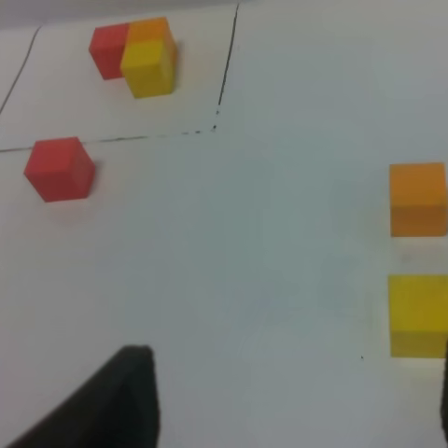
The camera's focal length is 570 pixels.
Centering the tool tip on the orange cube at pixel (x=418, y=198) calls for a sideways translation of 0.11m to the right.
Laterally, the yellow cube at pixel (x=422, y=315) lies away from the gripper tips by 0.09m to the right.
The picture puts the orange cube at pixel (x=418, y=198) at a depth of 0.41m.
